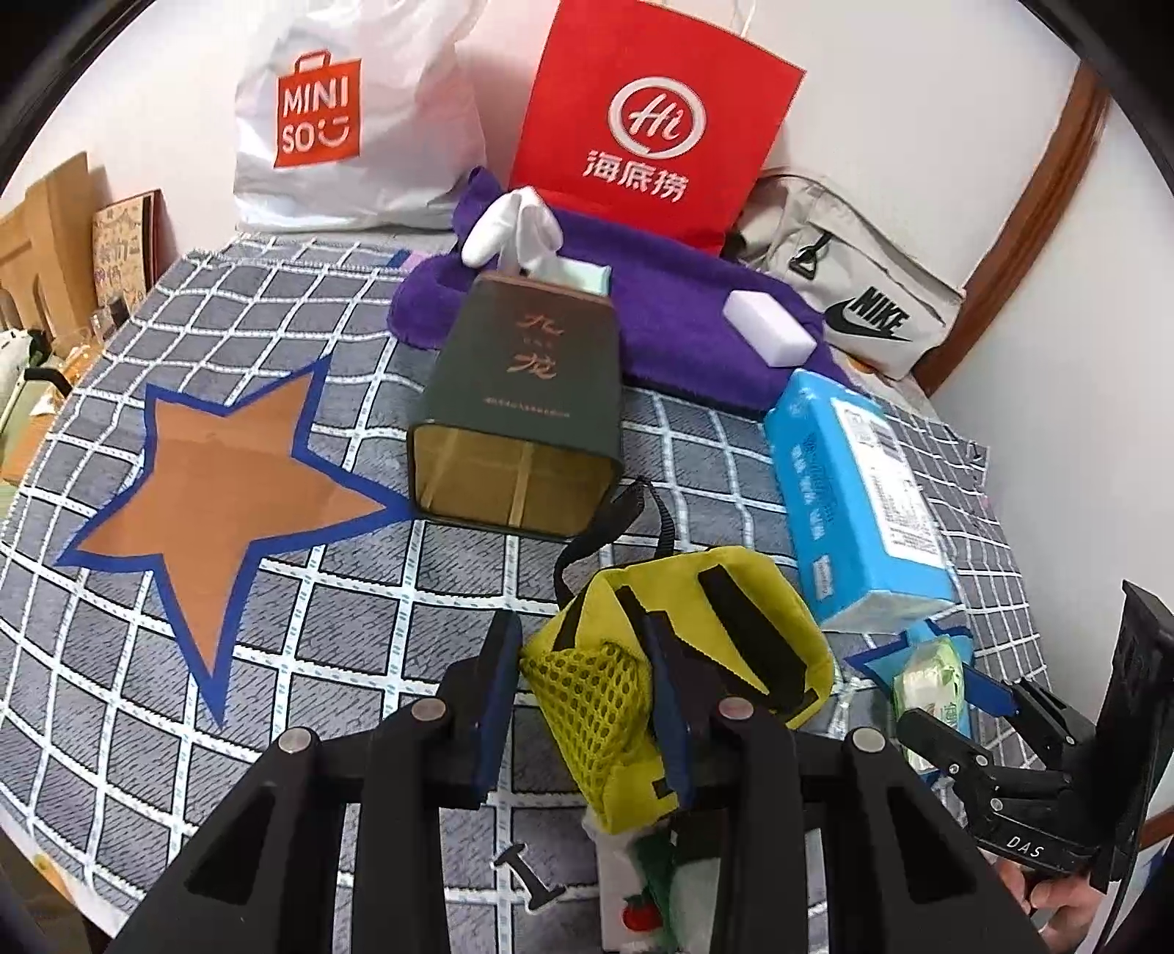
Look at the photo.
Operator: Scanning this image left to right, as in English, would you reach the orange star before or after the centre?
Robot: before
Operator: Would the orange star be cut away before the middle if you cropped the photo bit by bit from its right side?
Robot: no
